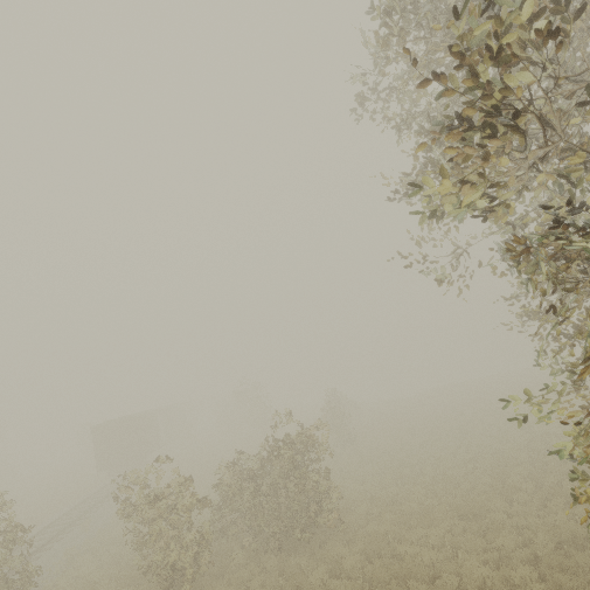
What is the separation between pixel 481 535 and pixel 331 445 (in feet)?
60.8

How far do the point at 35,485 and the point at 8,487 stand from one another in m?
2.94

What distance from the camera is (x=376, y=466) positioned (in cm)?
1918

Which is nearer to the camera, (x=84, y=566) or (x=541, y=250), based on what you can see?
(x=541, y=250)

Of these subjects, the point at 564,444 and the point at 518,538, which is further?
the point at 518,538

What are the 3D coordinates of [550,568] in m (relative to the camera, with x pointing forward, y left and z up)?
(8.01, -6.11, -6.54)

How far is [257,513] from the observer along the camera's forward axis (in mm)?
12952

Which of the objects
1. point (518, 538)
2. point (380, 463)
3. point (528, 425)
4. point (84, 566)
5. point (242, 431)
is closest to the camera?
point (518, 538)

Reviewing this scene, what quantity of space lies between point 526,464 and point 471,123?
16.6 meters

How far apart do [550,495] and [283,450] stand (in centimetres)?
931

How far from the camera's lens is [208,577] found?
11647mm

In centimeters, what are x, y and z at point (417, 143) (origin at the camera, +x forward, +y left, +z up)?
(742, -243, 292)

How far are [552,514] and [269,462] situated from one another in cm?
980

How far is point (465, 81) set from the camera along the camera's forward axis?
297 centimetres

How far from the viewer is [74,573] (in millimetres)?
14518

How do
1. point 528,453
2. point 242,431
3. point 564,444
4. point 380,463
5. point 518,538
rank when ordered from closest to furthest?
point 564,444 → point 518,538 → point 528,453 → point 380,463 → point 242,431

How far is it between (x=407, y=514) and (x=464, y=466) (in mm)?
5212

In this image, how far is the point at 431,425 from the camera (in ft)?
84.8

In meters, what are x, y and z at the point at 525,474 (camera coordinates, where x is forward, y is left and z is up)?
(13.59, -9.09, -7.12)

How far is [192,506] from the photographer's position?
36.4ft

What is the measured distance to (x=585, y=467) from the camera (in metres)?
13.4

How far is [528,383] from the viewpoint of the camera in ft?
109

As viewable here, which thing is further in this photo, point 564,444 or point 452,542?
point 452,542
